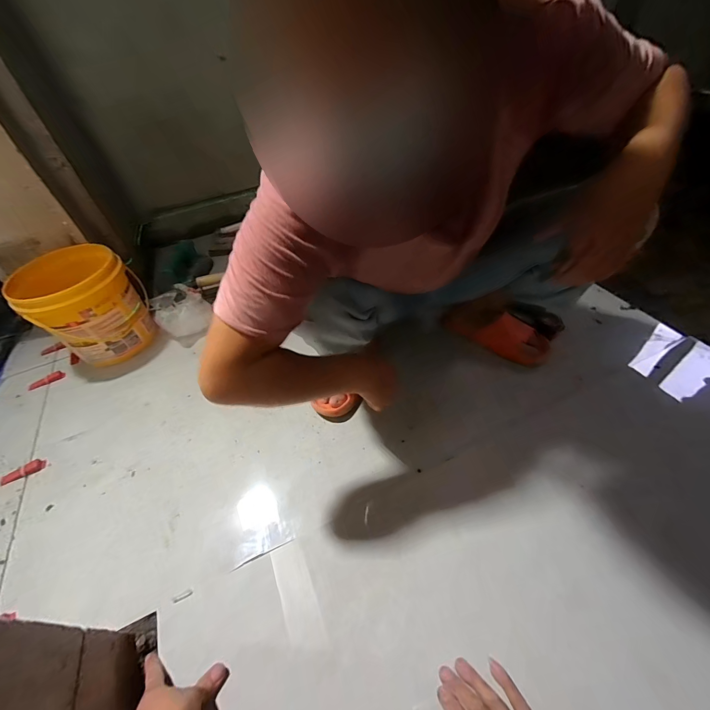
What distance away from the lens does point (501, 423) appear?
0.792 metres

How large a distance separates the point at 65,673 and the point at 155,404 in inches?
20.27

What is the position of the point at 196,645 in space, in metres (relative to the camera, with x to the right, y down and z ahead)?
(-0.234, 0.429, 0.489)

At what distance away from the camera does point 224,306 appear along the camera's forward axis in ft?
1.308

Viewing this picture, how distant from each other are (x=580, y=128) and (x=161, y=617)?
899 mm

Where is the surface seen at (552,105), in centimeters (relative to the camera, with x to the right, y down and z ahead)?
(22.7, -28.6, 38.0)

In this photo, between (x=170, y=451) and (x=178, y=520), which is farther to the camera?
(x=170, y=451)

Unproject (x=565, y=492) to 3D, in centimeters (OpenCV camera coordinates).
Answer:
(37.7, 24.6, 59.4)

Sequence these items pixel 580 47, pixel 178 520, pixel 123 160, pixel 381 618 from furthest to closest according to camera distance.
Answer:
pixel 123 160 > pixel 178 520 > pixel 381 618 > pixel 580 47

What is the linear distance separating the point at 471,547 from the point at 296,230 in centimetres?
57.4

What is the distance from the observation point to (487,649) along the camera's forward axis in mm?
487

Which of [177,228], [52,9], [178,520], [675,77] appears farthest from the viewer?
[177,228]

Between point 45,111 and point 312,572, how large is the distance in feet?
4.344

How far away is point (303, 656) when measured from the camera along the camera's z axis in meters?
0.481

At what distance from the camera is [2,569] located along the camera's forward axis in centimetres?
58.7

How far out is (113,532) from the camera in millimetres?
619

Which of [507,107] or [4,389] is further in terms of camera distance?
[4,389]

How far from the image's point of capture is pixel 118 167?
3.559 ft

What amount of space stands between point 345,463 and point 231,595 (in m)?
0.282

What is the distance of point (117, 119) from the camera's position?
102.8 centimetres

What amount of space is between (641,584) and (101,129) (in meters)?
1.674

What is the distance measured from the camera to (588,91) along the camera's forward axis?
37.5cm

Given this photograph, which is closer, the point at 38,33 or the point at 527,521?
the point at 527,521
